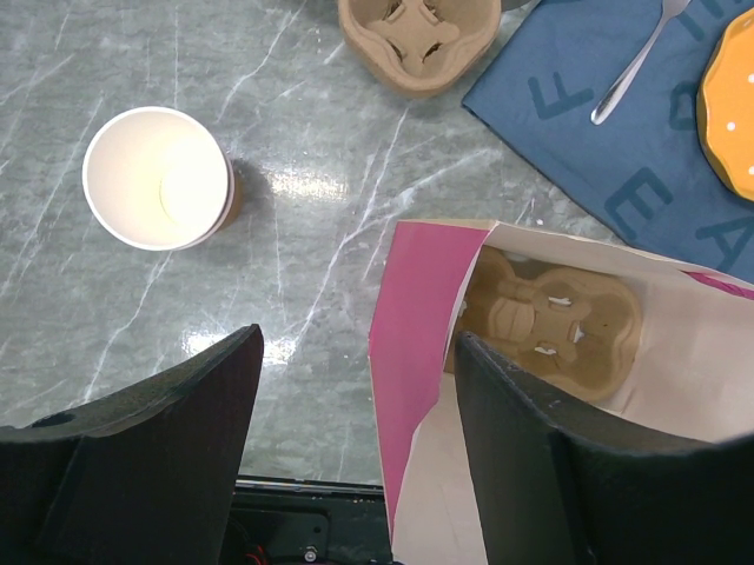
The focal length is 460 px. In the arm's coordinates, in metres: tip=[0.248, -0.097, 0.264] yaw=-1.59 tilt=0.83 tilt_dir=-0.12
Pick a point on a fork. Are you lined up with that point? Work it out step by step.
Fork: pixel (624, 82)
Spot straight below the gripper: (339, 289)
Offset right in the picture ≈ 0.246 m
Offset up in the picture ≈ 0.183 m
Picture right, in the arm's axes = (cos(yaw), sin(yaw)) = (cos(-1.59), sin(-1.59)) = (-0.019, -1.000)
Picture up, in the arm's axes = (-sin(yaw), cos(yaw)) = (1.000, -0.019)
Move = offset right × picture right + offset up × picture up = 0.246 × (-0.019, -1.000) + 0.183 × (1.000, -0.019) = (0.178, -0.249) m
Target = tip + move = (0.248, -0.097) + (0.178, -0.249) = (0.426, -0.346) m
Length of the move = √(0.178² + (-0.249)²) = 0.306 m
Lined up (within 0.02 m)? 0.306 ≥ 0.02, so no
